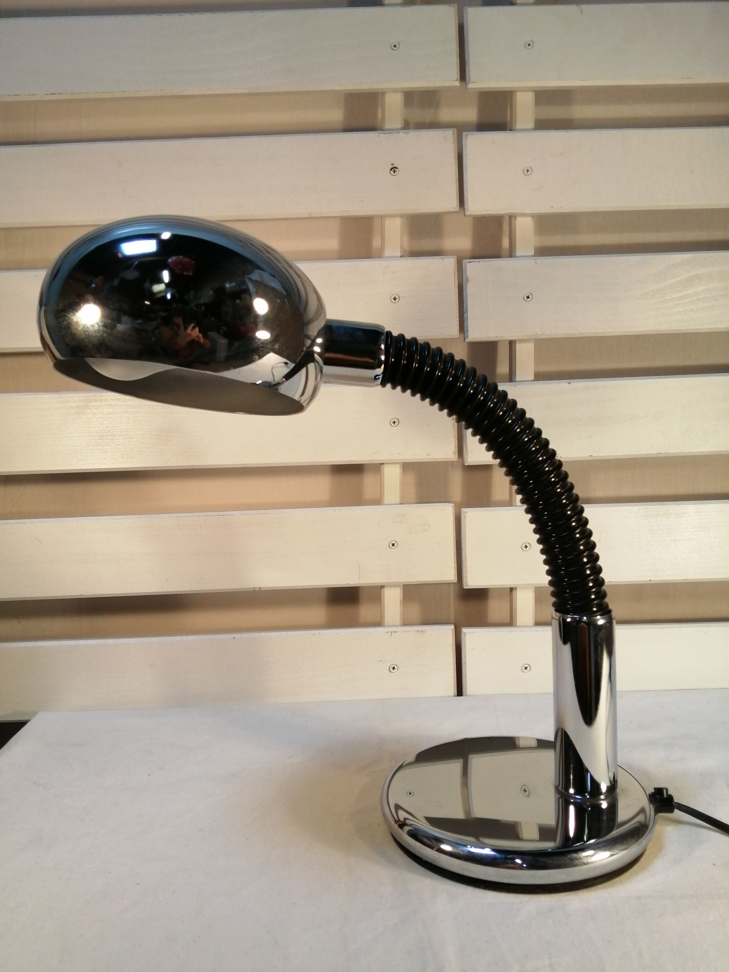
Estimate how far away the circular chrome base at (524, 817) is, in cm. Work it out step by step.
Endpoints: (382, 812), (656, 812)
Real span: about 17.7 cm
Apparent span = 656 - 382 = 274 px
Focal length: about 730 px
Depth = focal length * real span / apparent span = 730 * 17.7 / 274 = 47.2 cm
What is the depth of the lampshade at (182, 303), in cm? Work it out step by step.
Endpoints: (41, 287), (324, 335)
Real span: about 17.7 cm
Apparent span = sqrt((324 - 41)^2 + (335 - 287)^2) = 287 px
Depth = focal length * real span / apparent span = 730 * 17.7 / 287 = 45.0 cm
